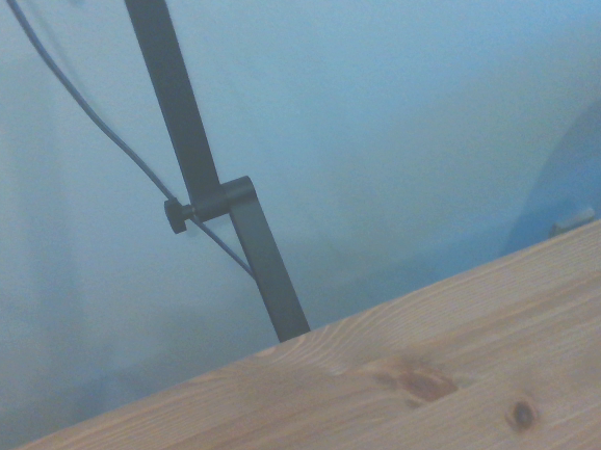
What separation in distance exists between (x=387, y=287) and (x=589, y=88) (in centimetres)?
38.9

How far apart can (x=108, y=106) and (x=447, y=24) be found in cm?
36.7

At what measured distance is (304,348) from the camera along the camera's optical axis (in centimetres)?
43.2

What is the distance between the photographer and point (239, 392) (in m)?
0.41

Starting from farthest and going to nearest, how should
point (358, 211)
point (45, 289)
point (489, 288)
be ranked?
point (358, 211) → point (45, 289) → point (489, 288)

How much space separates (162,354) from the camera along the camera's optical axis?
34.21 inches

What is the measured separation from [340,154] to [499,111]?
0.22 metres

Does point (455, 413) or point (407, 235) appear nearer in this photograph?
point (455, 413)

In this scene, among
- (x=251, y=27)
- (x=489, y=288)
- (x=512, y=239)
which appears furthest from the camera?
(x=512, y=239)

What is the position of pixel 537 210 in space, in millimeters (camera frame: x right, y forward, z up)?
(364, 982, 22)

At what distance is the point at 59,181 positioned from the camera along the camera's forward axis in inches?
25.00

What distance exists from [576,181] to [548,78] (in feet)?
0.76

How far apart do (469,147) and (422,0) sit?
237 mm

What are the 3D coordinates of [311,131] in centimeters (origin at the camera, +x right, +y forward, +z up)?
(1.2, 71.6, 10.6)

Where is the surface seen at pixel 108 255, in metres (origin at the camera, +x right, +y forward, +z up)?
(-0.220, 0.721, -0.035)

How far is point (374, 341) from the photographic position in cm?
43.3

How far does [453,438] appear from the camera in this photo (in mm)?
380

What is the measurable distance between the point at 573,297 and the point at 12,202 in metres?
0.52

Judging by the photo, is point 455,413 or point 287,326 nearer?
point 455,413

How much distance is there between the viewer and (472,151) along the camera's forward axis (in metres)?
0.84

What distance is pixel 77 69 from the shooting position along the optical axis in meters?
0.56

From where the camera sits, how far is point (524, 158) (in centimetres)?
88.8

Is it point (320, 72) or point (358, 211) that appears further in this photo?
point (358, 211)
